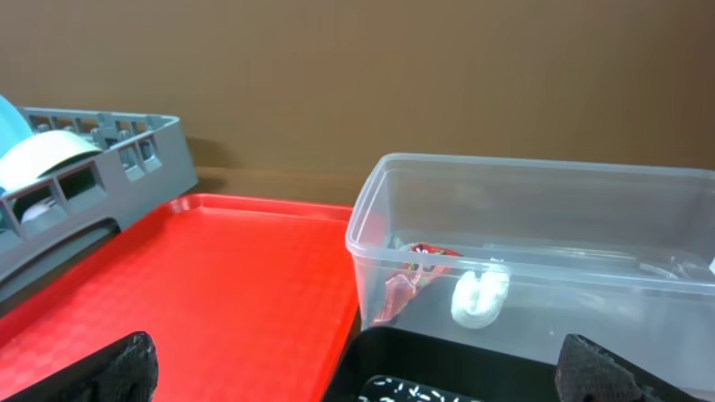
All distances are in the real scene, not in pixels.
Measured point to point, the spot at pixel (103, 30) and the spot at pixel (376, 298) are 62 cm apart.
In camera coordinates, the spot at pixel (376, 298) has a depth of 30 cm.
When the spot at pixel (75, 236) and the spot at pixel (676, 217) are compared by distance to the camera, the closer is the spot at pixel (676, 217).
